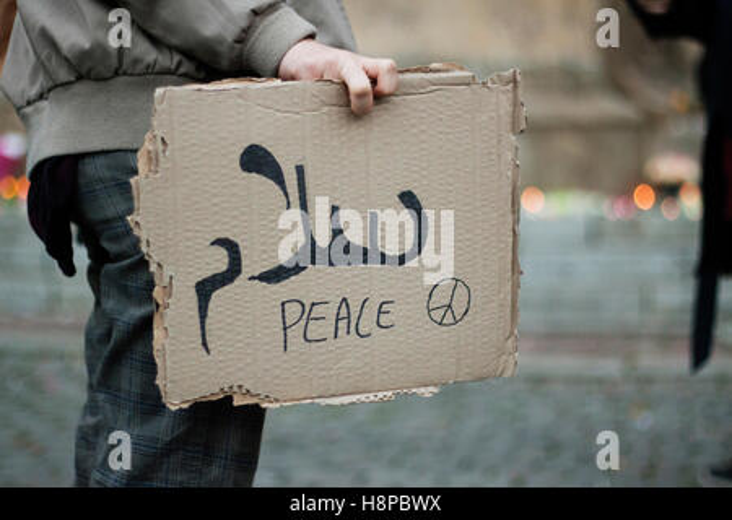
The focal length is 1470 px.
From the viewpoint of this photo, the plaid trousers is 162 centimeters away.
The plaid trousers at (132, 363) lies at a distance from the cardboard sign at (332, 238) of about 29 centimeters.
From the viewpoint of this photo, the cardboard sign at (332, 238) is 148 centimeters away.
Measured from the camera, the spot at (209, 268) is 145 centimeters away.
